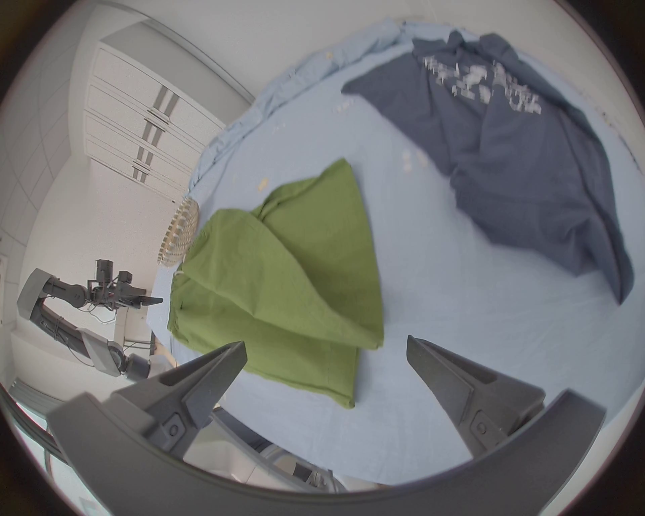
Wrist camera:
Can you tell how far the spot at [225, 288] is from the camera?

It's about 234 millimetres away.

Distance, the spot at [325, 187] to the spot at [296, 287]?

I get 137 millimetres.

For the spot at [333, 120] and the spot at [325, 187], which is farther from the camera?

The spot at [333, 120] sits farther back.

Please compute the straight-line distance between the spot at [339, 289] and the spot at [225, 288].

Looks like 172 millimetres.

When you look at this photo, can you tell me which of the two, the spot at [296, 287] or the spot at [317, 176], is positioned farther away from the camera that took it?

The spot at [317, 176] is farther.

